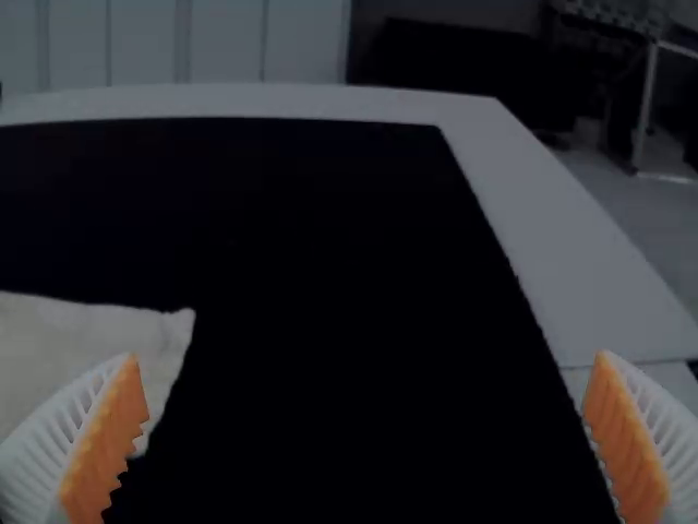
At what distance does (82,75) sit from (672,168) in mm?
3732

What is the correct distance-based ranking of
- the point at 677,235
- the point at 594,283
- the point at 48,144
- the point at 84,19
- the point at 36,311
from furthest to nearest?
the point at 84,19 → the point at 677,235 → the point at 48,144 → the point at 594,283 → the point at 36,311

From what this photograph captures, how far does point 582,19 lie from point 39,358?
395.2 centimetres

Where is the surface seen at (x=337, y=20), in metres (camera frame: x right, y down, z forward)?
(-0.115, -1.476, 3.251)

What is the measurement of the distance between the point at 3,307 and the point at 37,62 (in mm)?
3615

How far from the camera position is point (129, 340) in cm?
39.9

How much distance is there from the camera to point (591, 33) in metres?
3.482

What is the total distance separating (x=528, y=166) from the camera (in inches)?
30.97

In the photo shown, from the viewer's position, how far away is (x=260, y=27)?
325.5 centimetres

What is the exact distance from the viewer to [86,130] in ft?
2.522

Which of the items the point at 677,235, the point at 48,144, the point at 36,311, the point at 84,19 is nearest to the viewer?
the point at 36,311

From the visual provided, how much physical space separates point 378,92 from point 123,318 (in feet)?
2.536

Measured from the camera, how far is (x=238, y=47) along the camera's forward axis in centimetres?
331.4

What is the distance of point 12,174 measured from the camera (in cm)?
63.1

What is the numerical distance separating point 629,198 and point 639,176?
41.5 centimetres

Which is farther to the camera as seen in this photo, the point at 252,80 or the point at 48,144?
the point at 252,80

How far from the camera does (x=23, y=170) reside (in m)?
0.642

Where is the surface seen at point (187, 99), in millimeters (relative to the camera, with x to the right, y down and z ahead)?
(-290, -294, 954)

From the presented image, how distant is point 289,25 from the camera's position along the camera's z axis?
3257mm

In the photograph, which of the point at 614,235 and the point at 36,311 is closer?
the point at 36,311

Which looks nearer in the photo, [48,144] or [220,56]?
[48,144]

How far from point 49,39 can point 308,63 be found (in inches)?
68.68

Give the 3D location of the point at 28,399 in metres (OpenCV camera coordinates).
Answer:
(-0.216, 0.083, 0.332)
